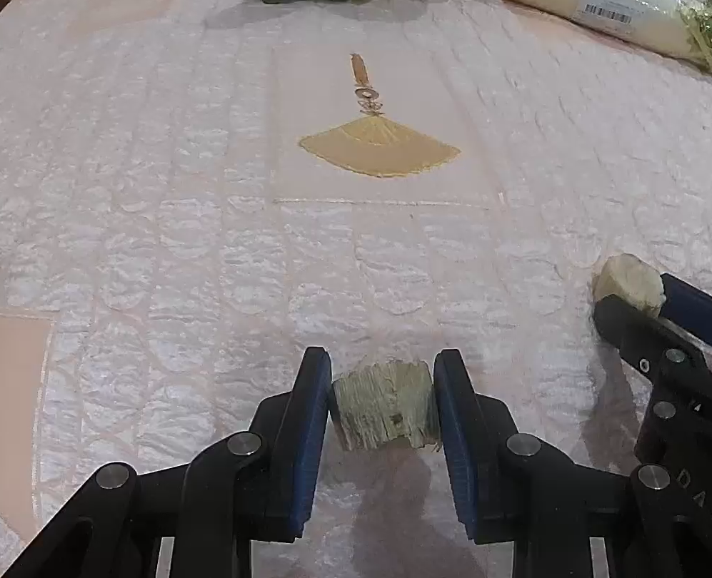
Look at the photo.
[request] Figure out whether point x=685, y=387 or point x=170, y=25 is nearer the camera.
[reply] point x=685, y=387
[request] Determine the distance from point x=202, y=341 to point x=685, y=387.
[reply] about 160 mm
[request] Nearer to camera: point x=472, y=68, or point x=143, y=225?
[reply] point x=143, y=225
